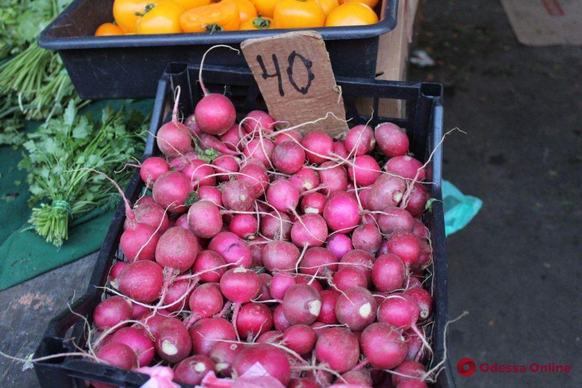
1. Estimate the physical length of the cardboard price sign from the picture. (in inches) A rough figure will do.
6
2. Figure out whether the cardboard price sign or the red radish located at (265, 360) is nearer the camera.
red radish
3. Any idea how wide the fresh greens pile located at (70, 161) is in inches? A rough figure will do.
6
4. Can you estimate how wide the cardboard price sign actually is in inches? A rough figure will do.
4
5. Depth reading at the green plastic bag in inches? A rough figure will do.
44
